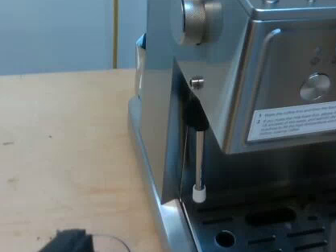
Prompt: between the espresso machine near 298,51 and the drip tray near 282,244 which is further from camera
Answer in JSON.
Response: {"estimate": "drip tray"}

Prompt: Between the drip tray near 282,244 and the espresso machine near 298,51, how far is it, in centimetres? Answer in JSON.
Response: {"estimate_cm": 25.5}

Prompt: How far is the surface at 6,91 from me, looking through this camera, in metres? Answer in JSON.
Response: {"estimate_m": 0.686}

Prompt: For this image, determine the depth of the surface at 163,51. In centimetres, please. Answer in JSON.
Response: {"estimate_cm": 43.3}

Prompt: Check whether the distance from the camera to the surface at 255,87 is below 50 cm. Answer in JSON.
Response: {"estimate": true}

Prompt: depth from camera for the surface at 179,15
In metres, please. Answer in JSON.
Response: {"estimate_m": 0.328}

